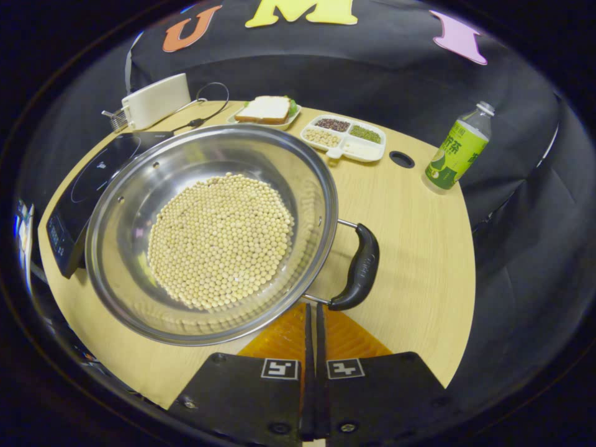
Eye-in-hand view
### Could you check if the pot at x=210, y=236 is closer to the camera than 30cm?
[A] Yes
[B] No
[A] Yes

### Which of the counter at x=415, y=248 or the spot at x=153, y=266 is the shorter distance from the camera?
[A] the counter at x=415, y=248
[B] the spot at x=153, y=266
[B] the spot at x=153, y=266

### How far off is the spot at x=184, y=208 from whoever took this picture?
[A] 22.8cm
[B] 12.3cm
[A] 22.8cm

